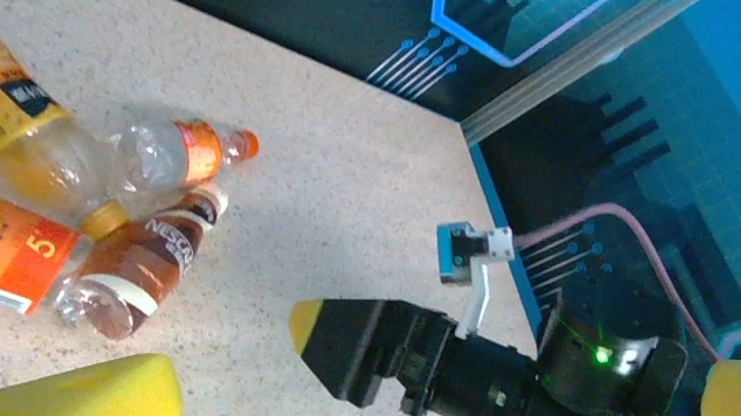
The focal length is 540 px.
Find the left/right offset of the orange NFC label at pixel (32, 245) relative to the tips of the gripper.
245 mm left

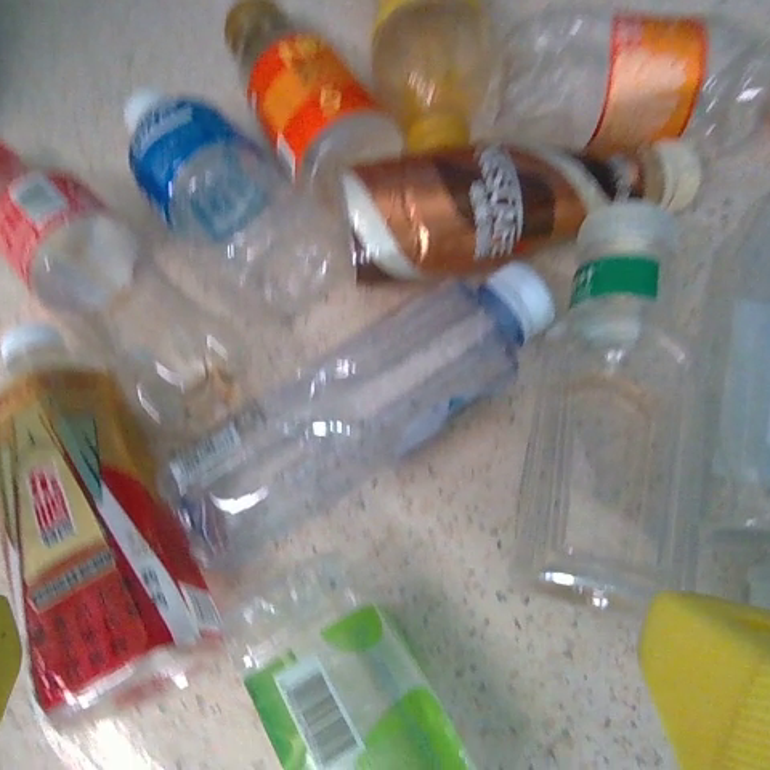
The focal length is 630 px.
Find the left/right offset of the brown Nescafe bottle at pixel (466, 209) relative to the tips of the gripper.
61 mm right

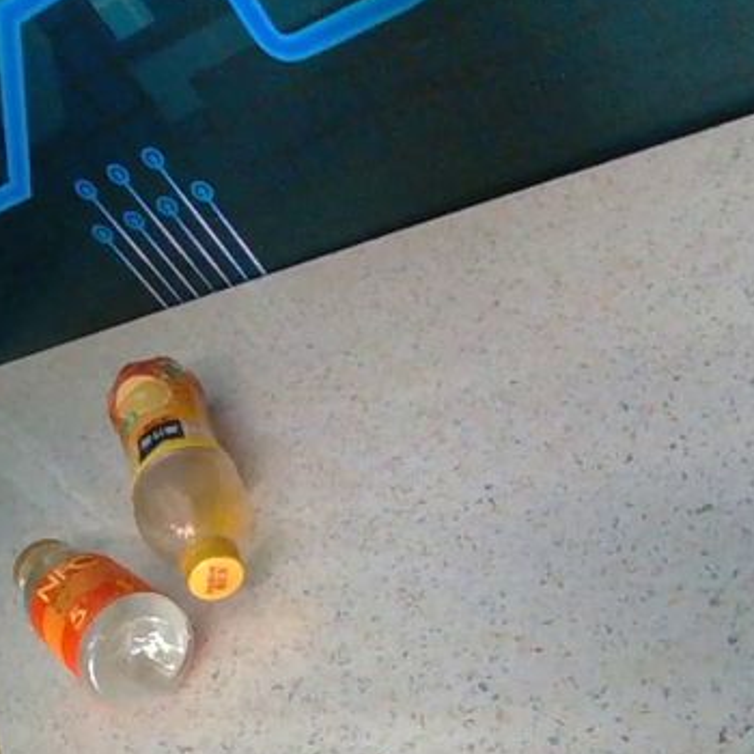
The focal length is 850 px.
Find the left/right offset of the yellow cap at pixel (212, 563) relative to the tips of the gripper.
95 mm left

